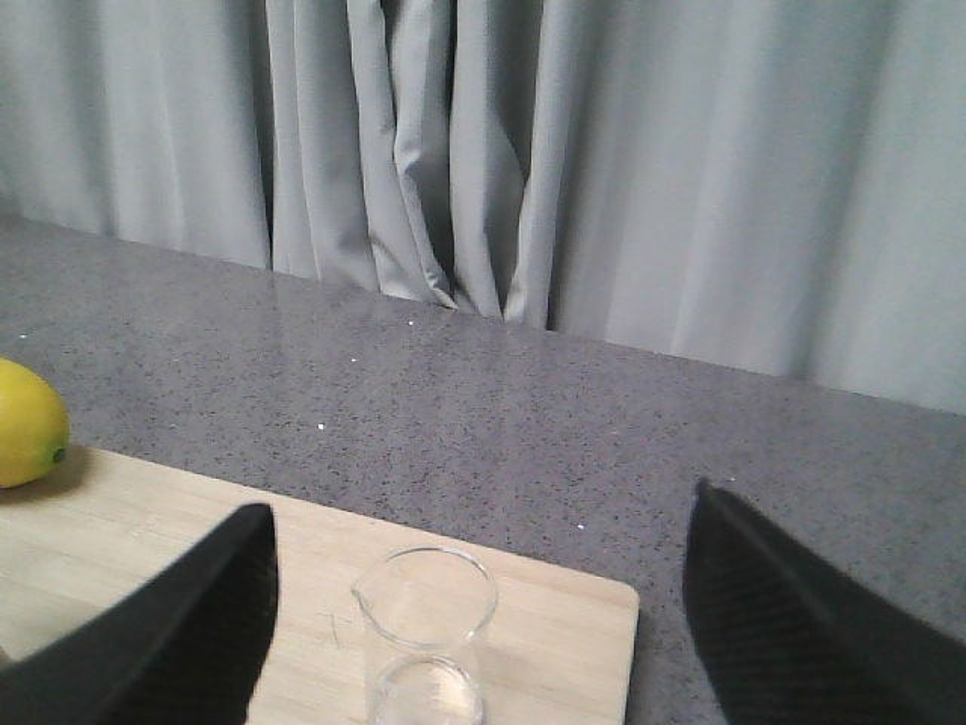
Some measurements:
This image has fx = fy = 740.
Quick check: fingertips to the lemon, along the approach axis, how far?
23cm
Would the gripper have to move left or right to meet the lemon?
left
